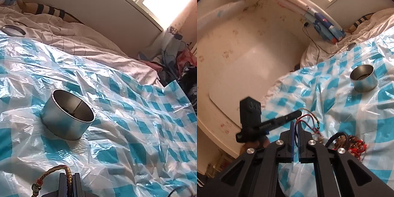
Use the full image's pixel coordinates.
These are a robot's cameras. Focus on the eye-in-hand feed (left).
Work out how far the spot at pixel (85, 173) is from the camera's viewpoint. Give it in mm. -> 257 mm
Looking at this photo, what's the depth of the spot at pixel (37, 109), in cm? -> 34.3 cm
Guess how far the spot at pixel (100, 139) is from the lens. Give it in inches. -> 15.2 in
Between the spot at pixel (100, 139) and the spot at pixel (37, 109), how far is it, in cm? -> 14.9 cm
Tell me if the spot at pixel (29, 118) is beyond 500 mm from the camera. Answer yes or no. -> no
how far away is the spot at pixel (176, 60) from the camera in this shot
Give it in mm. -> 1442 mm
